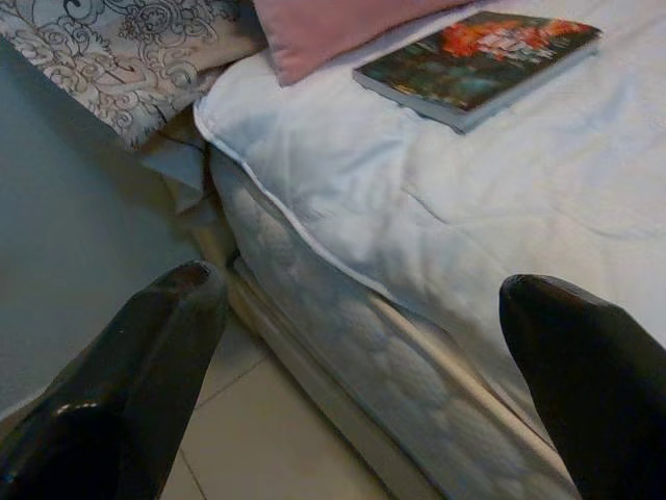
Estimate, in the real 3D scene, the distance from the book at (474,61) to the point at (520,223). [cm]
Answer:
20.9 centimeters
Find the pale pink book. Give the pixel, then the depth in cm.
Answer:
I can't find the pale pink book in this picture.
